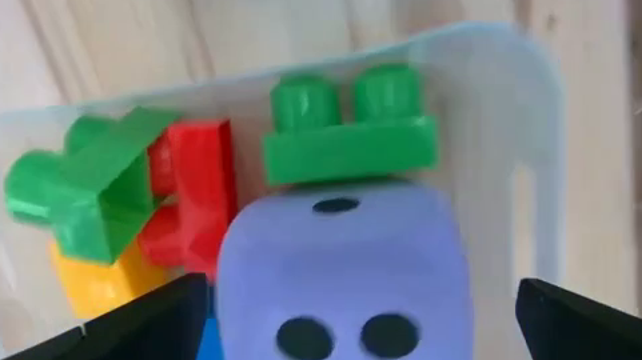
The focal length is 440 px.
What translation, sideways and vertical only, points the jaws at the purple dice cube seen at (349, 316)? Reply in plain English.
Move 0.1 inches to the left and 0.5 inches down to align with the purple dice cube seen at (349, 316).
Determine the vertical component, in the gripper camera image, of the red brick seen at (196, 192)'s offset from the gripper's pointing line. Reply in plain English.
The red brick seen at (196, 192) is 0.3 inches up.
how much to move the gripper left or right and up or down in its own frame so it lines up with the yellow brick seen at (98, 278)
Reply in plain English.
In the gripper's frame, pointing the fingers straight at the yellow brick seen at (98, 278) calls for a shift of 4.0 inches to the left and 1.1 inches down.
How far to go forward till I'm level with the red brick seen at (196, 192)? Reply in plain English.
I'd say 2.4 inches.
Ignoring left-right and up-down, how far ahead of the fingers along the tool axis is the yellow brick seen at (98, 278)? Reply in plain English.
2.3 inches from the fingertips.
